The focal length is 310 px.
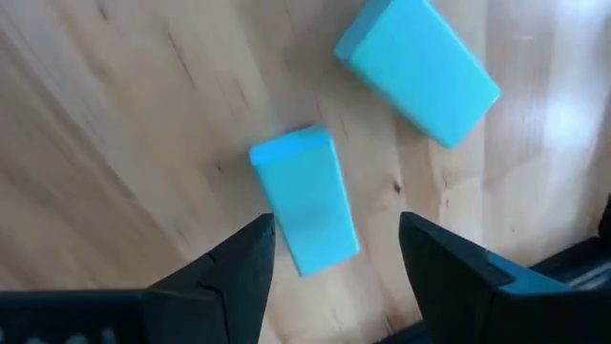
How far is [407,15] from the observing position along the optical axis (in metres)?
0.096

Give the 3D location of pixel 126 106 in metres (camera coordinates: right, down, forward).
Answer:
(-0.061, -0.022, 0.102)

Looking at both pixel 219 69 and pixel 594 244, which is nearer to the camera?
pixel 219 69

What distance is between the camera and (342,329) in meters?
0.199

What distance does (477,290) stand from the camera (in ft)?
0.212

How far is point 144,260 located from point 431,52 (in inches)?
5.50

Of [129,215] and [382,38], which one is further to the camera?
[129,215]

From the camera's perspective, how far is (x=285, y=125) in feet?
0.397

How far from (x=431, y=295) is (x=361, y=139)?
0.228 ft

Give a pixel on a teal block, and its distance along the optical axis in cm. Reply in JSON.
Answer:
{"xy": [305, 200], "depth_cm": 11.9}

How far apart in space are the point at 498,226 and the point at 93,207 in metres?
0.214

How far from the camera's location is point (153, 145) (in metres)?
0.110

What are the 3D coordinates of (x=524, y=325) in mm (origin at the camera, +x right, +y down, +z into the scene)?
(36, 26, 53)

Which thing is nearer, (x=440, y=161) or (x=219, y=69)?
(x=219, y=69)

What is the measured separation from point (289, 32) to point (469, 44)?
0.244 feet

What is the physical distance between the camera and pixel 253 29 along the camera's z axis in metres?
0.101

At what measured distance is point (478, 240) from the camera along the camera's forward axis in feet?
0.633

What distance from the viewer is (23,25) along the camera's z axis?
0.084 meters
